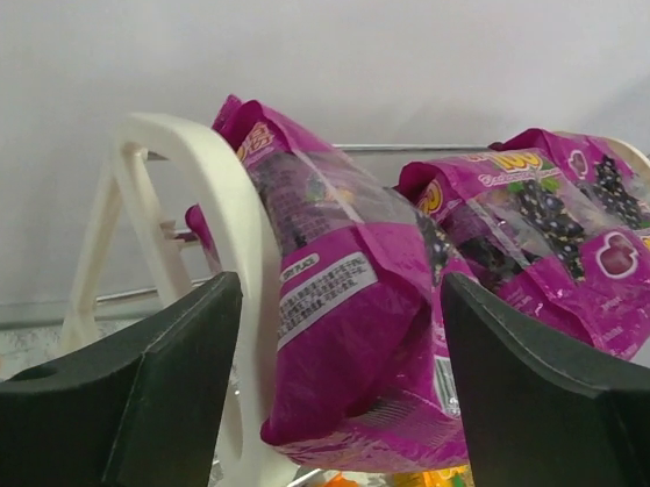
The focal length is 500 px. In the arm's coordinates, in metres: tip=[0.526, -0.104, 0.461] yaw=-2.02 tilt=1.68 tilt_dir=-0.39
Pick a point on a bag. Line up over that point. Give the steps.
Bag: pixel (355, 313)
Where the gripper would land: (329, 292)
Error right in the picture ≈ 0.008 m
Error up in the picture ≈ -0.006 m
Picture right, in the arm's axes = (cos(yaw), sin(yaw)) = (cos(-2.02), sin(-2.02)) = (-0.434, -0.901)
Picture up, in the arm's axes = (-sin(yaw), cos(yaw)) = (0.901, -0.434)
Move = error right × picture right + error up × picture up = 0.008 × (-0.434, -0.901) + (-0.006) × (0.901, -0.434) = (-0.009, -0.005) m
Goal = tip + move = (0.526, -0.104) + (-0.009, -0.005) = (0.517, -0.109) m
Distance to move = √((-0.009)² + (-0.005)²) = 0.010 m
Lined up before the move (within 0.02 m)? 0.010 < 0.02, so yes
